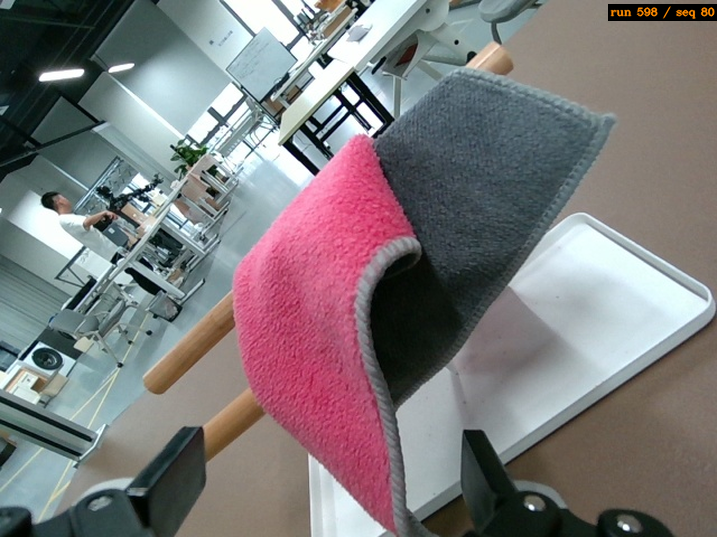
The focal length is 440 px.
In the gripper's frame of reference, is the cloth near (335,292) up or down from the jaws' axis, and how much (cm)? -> Moving 5.8 cm up aligns it.
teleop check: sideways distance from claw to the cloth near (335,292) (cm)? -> About 0.2 cm right, I think.
